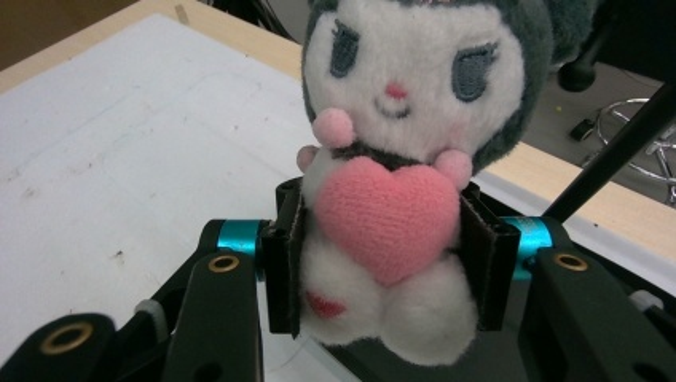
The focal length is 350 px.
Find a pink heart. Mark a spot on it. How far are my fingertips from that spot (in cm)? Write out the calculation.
Where the fingertips would meet: pixel (365, 210), depth ~ 11.2 cm
Pink heart: pixel (386, 212), depth ~ 7.4 cm
Ahead = object depth - fingertip depth = 7.4 - 11.2 = -3.8 cm
Right of the fingertips ~ 0.2 cm
Down from the fingertips ~ -0.2 cm
Distance = sqrt(ahead**2 + right**2 + down**2) = sqrt((-3.8)**2 + 0.2**2 + (-0.2)**2) = 3.8 cm
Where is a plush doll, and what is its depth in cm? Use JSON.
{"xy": [426, 69], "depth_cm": 7.1}
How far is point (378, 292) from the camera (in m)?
0.079
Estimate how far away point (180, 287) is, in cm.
6.9
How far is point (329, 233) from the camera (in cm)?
7.9
